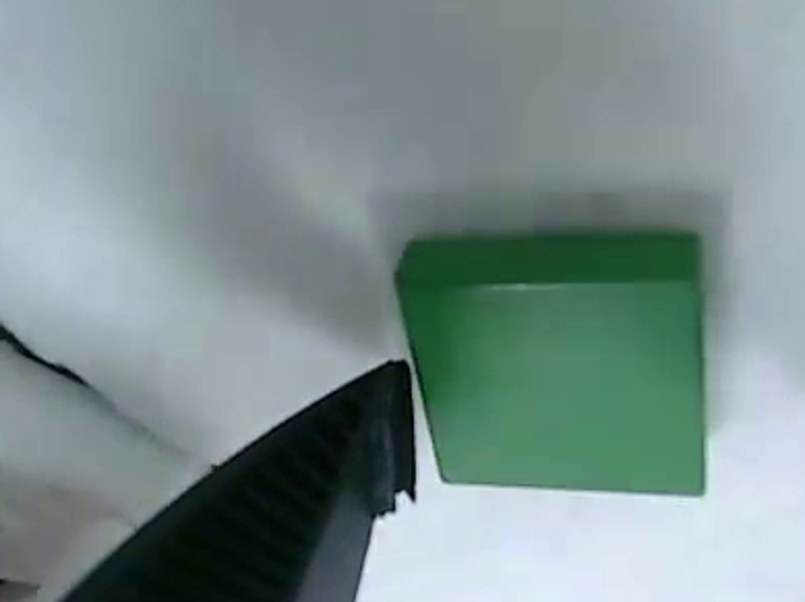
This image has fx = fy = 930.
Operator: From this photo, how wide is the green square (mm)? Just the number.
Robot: 35
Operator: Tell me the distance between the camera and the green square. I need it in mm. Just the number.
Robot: 113
